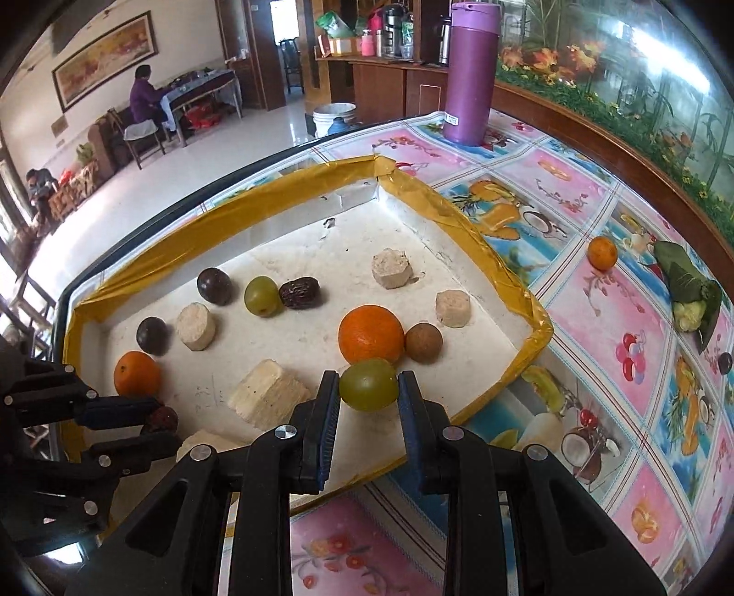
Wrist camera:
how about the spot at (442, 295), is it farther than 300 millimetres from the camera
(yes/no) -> No
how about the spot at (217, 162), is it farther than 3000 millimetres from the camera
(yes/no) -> No
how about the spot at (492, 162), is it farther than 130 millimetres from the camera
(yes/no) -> Yes
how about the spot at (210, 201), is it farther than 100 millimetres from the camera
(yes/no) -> Yes
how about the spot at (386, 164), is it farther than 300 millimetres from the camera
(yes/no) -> No
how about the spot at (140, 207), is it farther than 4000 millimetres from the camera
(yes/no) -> No
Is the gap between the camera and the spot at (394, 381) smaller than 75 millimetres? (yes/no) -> No
